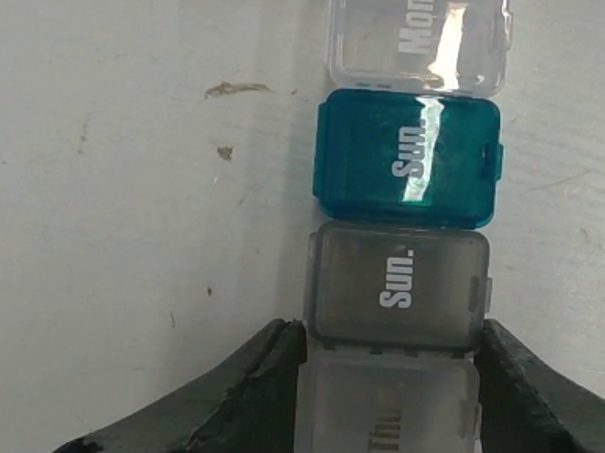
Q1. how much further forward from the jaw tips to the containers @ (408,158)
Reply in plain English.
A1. In the gripper's forward direction, the gap from the tips to the containers @ (408,158) measures 19 mm.

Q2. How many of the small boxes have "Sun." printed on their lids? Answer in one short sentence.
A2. Two of the boxes have "Sun." on their lids.

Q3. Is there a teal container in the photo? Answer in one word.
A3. Yes

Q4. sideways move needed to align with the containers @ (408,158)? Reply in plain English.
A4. Lining my fingers up with the containers @ (408,158) takes a sideways move of 4 mm to the right.

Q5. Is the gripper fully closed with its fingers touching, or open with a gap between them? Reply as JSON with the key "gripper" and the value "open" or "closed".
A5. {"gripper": "open"}

